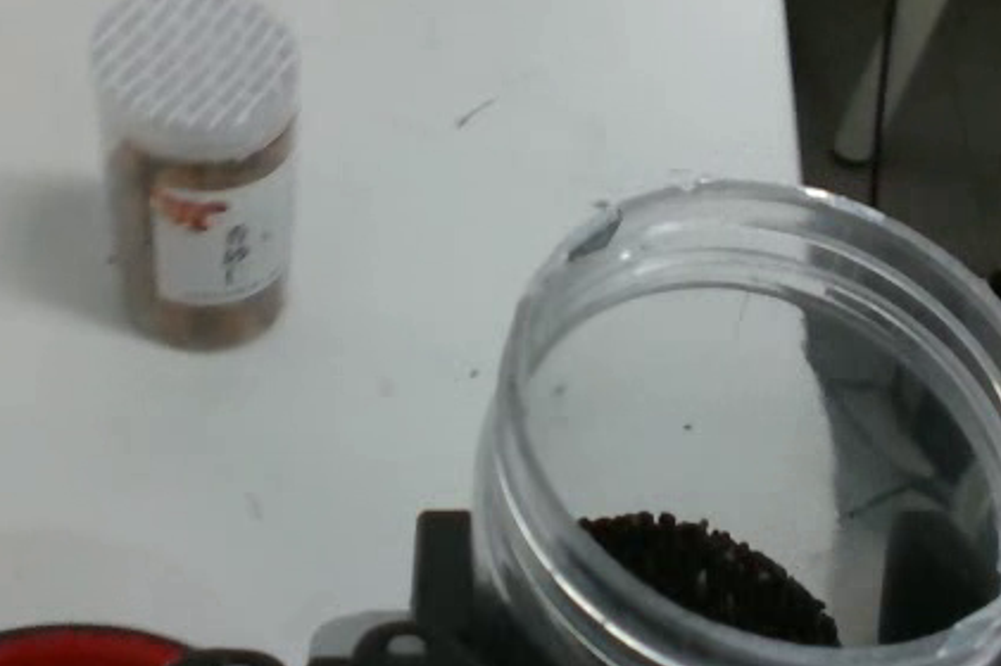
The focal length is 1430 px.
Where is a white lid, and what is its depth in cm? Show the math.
Location: (193, 60)
Endpoints: (91, 71), (298, 71)
Size in pixels = 298 - 91 = 207 px
True size ≈ 6.2 cm
Distance from the camera = focal length · true size / size in pixels = 1430 · 6.2 / 207 = 42.8 cm
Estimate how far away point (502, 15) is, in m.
0.650
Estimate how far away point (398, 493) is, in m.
0.504
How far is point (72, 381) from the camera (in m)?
0.512
